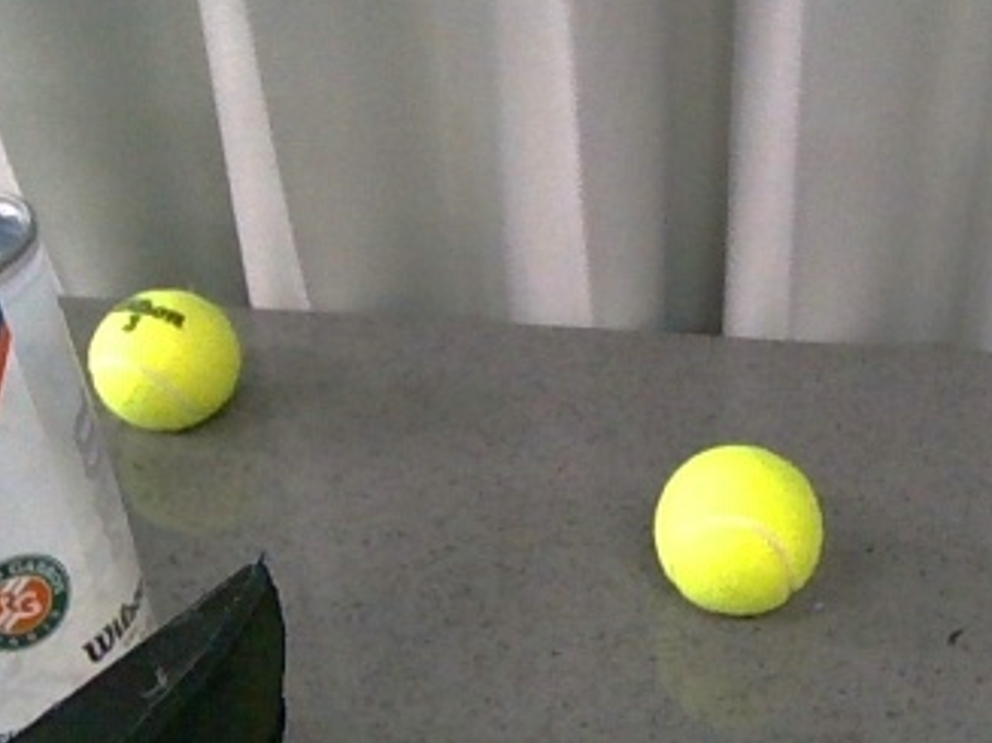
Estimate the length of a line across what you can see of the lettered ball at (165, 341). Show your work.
Actual span ≈ 6.8 cm
Opposite edges: (165, 289), (165, 429)
Span in pixels = 429 − 289 = 140 px
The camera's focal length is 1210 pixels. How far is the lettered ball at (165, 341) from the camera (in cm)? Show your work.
Depth = focal length × actual span / span in pixels = 1210 × 6.8 / 140 = 58.8 cm
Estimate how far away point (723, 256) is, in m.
0.706
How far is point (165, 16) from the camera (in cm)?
66.1
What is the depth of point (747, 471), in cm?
47.7
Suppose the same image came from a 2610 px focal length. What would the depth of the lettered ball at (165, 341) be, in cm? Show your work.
Depth = focal length × actual span / span in pixels = 2610 × 6.8 / 140 = 126.8 cm
